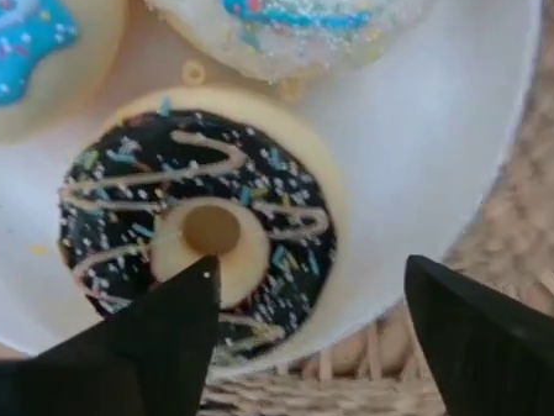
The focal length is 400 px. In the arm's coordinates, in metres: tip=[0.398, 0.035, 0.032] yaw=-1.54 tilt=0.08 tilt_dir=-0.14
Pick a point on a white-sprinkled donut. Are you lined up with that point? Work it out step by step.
White-sprinkled donut: at (285, 25)
Spot straight below the gripper: (325, 277)
Gap right in the picture ~ -0.011 m
Gap up in the picture ~ 0.063 m
Picture right, in the arm's axes = (cos(yaw), sin(yaw)) = (cos(-1.54), sin(-1.54)) = (0.031, -1.000)
Picture up, in the arm's axes = (-sin(yaw), cos(yaw)) = (1.000, 0.031)
Move = gap right * picture right + gap up * picture up = -0.011 * (0.031, -1.000) + 0.063 * (1.000, 0.031) = (0.063, 0.013) m
New position = tip + move = (0.398, 0.035) + (0.063, 0.013) = (0.461, 0.048) m
Distance to move = sqrt(0.063**2 + 0.013**2) = 0.064 m
Lined up (within 0.02 m)? 0.064 >= 0.02, so no
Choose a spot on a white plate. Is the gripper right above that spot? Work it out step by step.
White plate: at (483, 147)
Spot straight below the gripper: (325, 277)
Gap right in the picture ~ 0.049 m
Gap up in the picture ~ 0.033 m
Picture right, in the arm's axes = (cos(yaw), sin(yaw)) = (cos(-1.54), sin(-1.54)) = (0.031, -1.000)
Picture up, in the arm's axes = (-sin(yaw), cos(yaw)) = (1.000, 0.031)
Move = gap right * picture right + gap up * picture up = 0.049 * (0.031, -1.000) + 0.033 * (1.000, 0.031) = (0.035, -0.048) m
New position = tip + move = (0.398, 0.035) + (0.035, -0.048) = (0.433, -0.013) m
Distance to move = sqrt(0.035**2 + (-0.048)**2) = 0.059 m
Lined up (within 0.02 m)? 0.059 >= 0.02, so no
